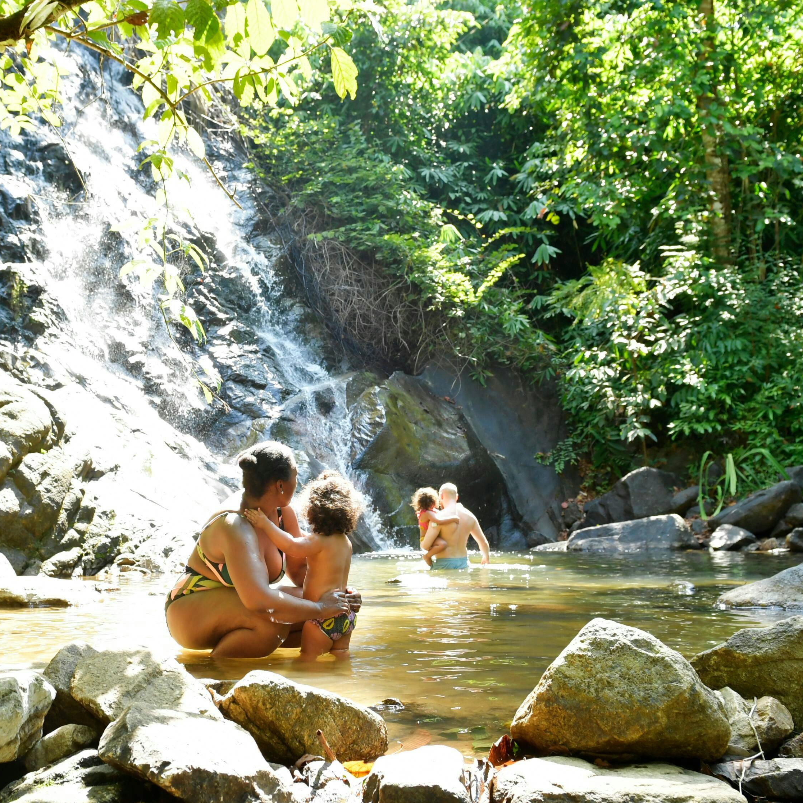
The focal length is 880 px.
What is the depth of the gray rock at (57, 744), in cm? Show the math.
Endpoints: (24, 765), (97, 732)
True size ≈ 25.2 cm
Size in the image = √((97 - 24)² + (765 - 732)²) = 80 px
Depth = focal length × true size / size in the image = 880 × 25.2 / 80 = 277.2 cm
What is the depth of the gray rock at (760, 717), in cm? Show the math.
Endpoints: (728, 722), (793, 722)
True size ≈ 22.0 cm
Size in the image = 793 - 728 = 65 px
Depth = focal length × true size / size in the image = 880 × 22.0 / 65 = 297.8 cm
